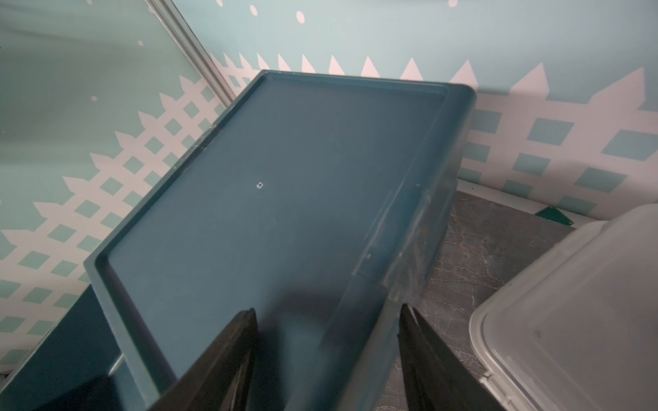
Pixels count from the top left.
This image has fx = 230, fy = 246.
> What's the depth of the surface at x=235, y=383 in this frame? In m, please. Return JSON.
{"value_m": 0.062}
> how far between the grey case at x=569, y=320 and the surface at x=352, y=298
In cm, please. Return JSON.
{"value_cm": 14.4}
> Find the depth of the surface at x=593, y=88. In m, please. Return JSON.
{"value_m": 0.207}
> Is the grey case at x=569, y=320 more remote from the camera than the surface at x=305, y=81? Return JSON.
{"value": false}
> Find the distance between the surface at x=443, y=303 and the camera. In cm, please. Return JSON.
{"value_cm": 27.3}
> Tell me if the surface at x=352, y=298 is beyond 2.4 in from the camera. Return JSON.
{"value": true}
